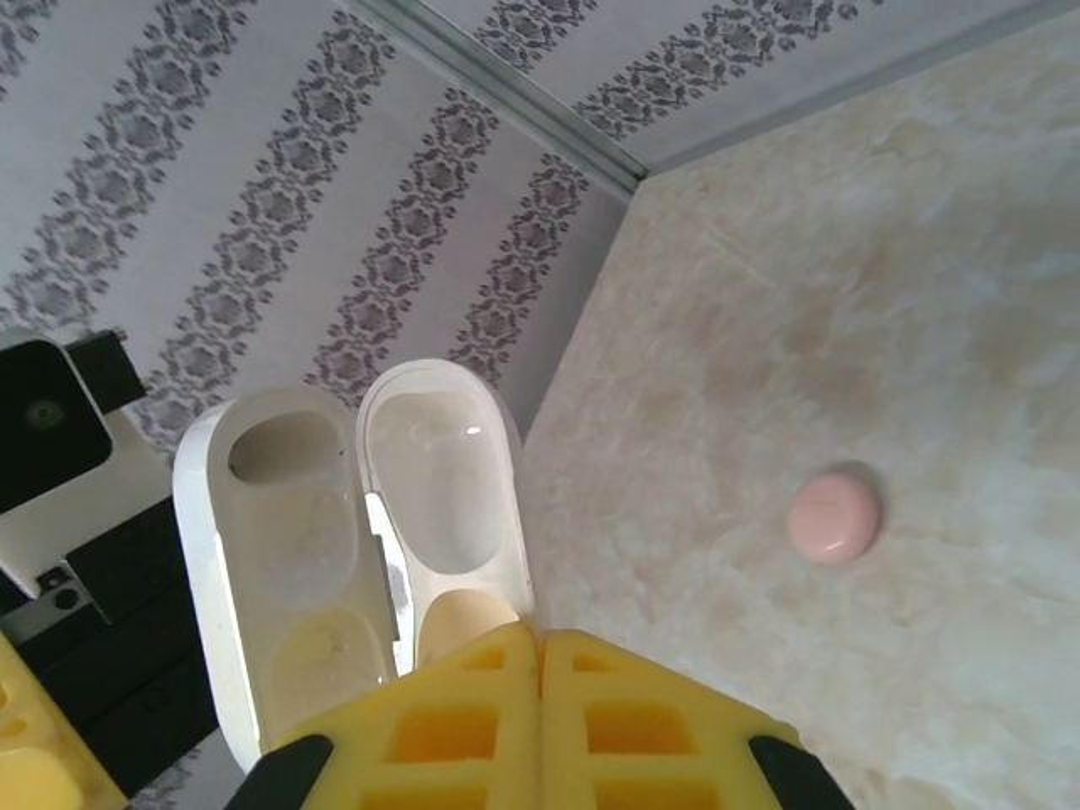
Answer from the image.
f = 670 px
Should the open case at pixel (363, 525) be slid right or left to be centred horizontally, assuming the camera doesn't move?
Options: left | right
right
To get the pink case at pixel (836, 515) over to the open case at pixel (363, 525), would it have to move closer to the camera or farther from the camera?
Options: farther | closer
closer
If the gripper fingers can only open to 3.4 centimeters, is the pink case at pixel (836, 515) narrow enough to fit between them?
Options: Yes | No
No
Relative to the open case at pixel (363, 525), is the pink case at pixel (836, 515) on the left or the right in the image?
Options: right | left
right
